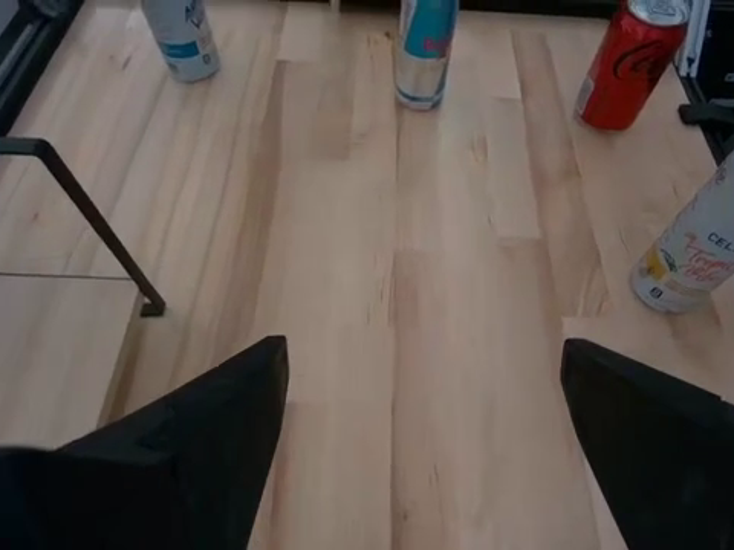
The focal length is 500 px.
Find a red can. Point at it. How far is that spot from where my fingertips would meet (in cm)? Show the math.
Where the fingertips would meet: at (438, 366), depth ≈ 11.0 cm
Red can: at (646, 29), depth ≈ 43.7 cm
Forward = object depth - fingertip depth = 43.7 - 11.0 = 32.7 cm
Right of the fingertips ≈ 21.6 cm
Down from the fingertips ≈ -24.2 cm
Straight-line distance = √(forward² + right² + down²) = √(32.7² + 21.6² + (-24.2)²) = 46.1 cm
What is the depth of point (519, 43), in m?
0.606
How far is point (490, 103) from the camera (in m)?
0.546
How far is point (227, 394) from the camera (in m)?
0.074
